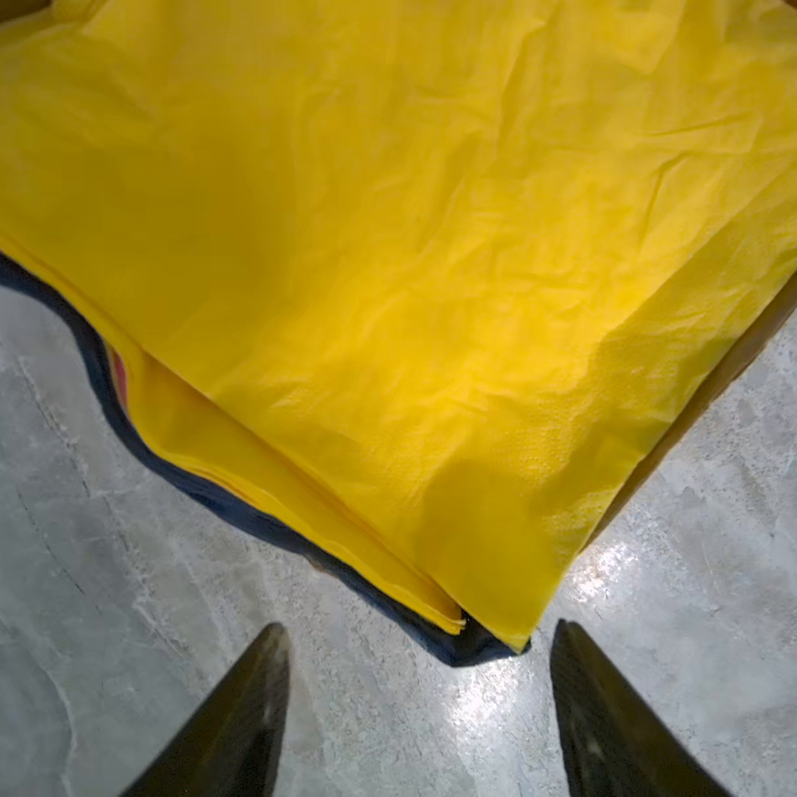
Give me the in-plane correction for aiming the gripper at the yellow sheet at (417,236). Give it in inches. Answer in a sentence.
=> The move is 0.1 inches to the right and 2.6 inches up.
